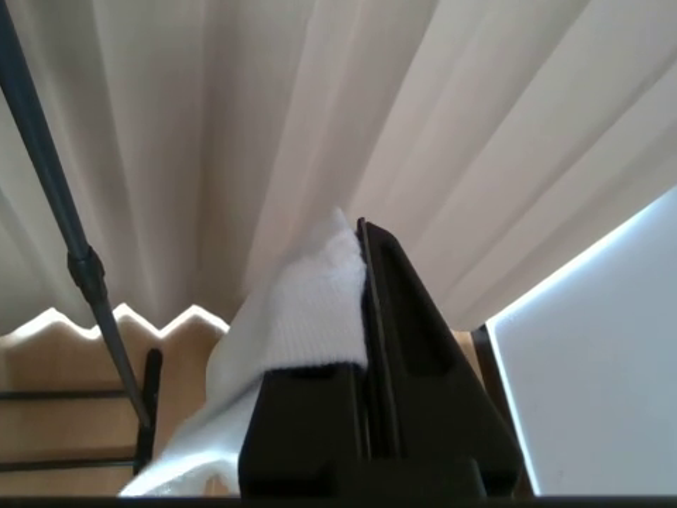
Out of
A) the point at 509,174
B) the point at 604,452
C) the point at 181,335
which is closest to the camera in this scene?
the point at 509,174

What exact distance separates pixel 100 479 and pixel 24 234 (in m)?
0.63

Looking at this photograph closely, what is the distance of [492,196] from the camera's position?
946 millimetres

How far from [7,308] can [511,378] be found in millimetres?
1403

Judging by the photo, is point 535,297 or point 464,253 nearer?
point 464,253

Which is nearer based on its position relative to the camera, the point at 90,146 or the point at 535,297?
the point at 90,146

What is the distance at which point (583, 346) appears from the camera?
3.834 feet

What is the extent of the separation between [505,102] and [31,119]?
2.138ft

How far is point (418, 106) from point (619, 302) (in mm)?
720

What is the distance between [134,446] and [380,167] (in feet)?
3.02

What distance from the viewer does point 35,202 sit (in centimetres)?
76.5

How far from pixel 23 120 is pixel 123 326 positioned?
108.0 cm

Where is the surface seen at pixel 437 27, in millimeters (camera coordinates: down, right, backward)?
(-297, 130, -605)

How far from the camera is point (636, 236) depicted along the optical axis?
1049 millimetres

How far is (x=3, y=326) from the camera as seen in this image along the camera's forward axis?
1124 mm

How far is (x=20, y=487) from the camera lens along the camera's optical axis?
1001mm

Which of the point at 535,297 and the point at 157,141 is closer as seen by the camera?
the point at 157,141

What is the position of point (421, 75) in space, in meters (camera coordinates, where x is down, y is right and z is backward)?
(-0.258, 0.118, -0.667)

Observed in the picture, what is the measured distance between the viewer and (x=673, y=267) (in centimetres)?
96.6

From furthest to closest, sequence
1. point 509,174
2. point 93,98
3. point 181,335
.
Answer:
point 181,335, point 509,174, point 93,98

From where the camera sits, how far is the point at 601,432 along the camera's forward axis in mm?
1100

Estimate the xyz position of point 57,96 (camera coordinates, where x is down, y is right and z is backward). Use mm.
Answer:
(-226, -403, -632)

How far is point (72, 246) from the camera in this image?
446 mm
